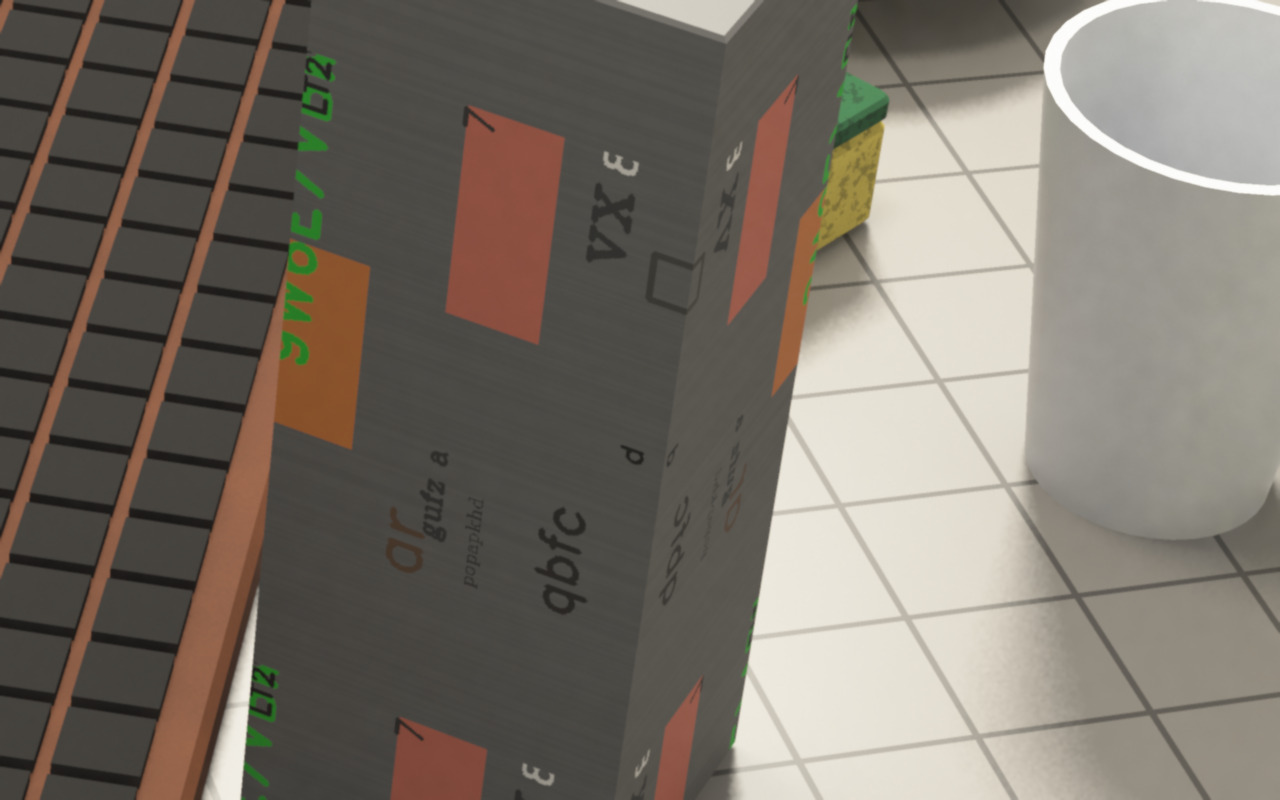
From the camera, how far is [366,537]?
2.748 feet

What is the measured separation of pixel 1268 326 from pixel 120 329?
8.89 inches

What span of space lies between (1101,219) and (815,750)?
0.117m

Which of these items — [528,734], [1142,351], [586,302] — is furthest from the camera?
[1142,351]

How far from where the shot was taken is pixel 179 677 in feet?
2.924

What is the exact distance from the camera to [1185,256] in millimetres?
934

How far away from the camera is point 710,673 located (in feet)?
2.887

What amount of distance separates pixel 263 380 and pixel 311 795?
0.121m

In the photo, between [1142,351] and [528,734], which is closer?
[528,734]

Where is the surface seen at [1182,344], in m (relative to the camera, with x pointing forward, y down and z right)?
(0.949, -0.011, 0.105)

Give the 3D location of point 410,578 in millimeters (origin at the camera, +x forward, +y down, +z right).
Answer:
(838, 31, -39)

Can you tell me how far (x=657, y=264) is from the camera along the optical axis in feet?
2.568

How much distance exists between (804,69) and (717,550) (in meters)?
0.096

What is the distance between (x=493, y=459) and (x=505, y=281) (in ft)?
0.117

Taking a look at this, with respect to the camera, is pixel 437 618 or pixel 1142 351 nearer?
pixel 437 618

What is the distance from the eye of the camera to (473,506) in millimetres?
824

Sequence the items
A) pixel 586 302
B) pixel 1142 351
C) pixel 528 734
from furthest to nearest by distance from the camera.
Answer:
pixel 1142 351
pixel 528 734
pixel 586 302

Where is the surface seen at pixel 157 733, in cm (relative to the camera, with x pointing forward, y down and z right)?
(87.8, 6.0, -8.6)

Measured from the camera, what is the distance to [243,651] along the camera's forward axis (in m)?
0.922

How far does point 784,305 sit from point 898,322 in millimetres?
195

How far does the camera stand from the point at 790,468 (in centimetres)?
98.9

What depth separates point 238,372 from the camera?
0.964 m
